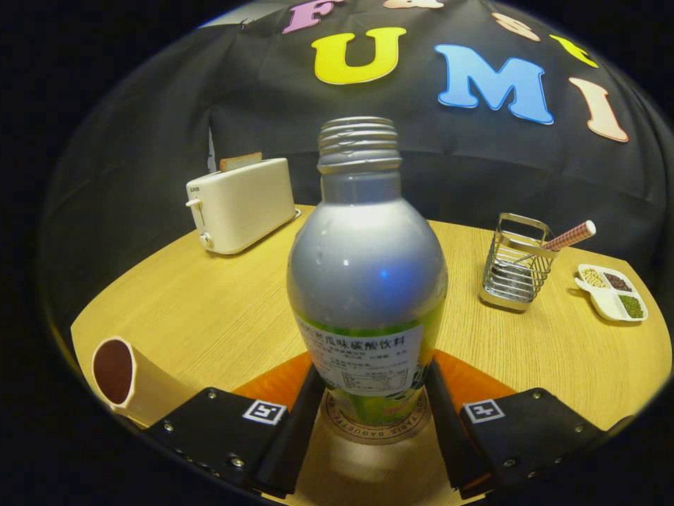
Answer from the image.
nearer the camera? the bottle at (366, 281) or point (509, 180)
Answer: the bottle at (366, 281)
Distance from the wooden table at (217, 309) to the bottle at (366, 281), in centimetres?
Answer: approximately 28.1 cm
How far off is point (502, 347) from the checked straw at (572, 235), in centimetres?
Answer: approximately 13.9 cm
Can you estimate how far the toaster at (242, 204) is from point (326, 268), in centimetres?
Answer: approximately 39.4 cm
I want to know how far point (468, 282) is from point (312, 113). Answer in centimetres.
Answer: approximately 66.6 cm
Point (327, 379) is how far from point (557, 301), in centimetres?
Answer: approximately 30.2 cm
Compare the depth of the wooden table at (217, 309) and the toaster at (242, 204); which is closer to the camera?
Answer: the wooden table
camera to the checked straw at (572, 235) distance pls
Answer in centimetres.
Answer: approximately 11.5 cm
